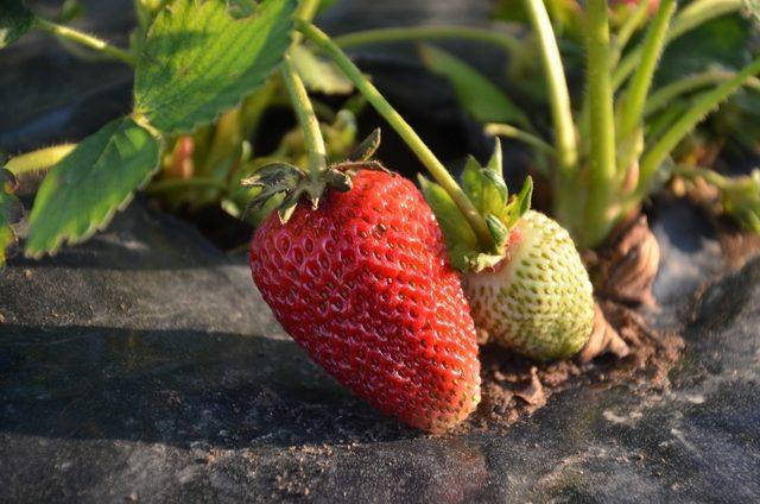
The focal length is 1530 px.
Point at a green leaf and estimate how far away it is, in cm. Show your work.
Location: (92, 186)
Endpoints: (26, 250), (146, 130)
Apparent span = √((146 - 26)² + (250 - 130)²) = 170 px
Real span ≈ 2.9 cm
Distance = focal length · real span / apparent span = 1530 · 2.9 / 170 = 26.1 cm
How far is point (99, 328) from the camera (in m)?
0.295
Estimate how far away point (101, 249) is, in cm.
31.9
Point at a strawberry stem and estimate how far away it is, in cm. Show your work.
Location: (400, 131)
Endpoints: (298, 19), (493, 247)
Apparent span = √((493 - 298)² + (247 - 19)²) = 300 px
Real span ≈ 5.5 cm
Distance = focal length · real span / apparent span = 1530 · 5.5 / 300 = 28.1 cm
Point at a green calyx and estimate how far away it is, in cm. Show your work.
Location: (310, 180)
Endpoints: (244, 212), (379, 145)
Apparent span = √((379 - 244)² + (212 - 145)²) = 151 px
Real span ≈ 2.7 cm
Distance = focal length · real span / apparent span = 1530 · 2.7 / 151 = 27.4 cm
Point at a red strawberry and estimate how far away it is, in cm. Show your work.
Location: (374, 298)
Endpoints: (303, 203), (462, 417)
Apparent span = √((462 - 303)² + (417 - 203)²) = 267 px
Real span ≈ 4.7 cm
Distance = focal length · real span / apparent span = 1530 · 4.7 / 267 = 26.9 cm
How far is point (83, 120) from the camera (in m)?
0.364
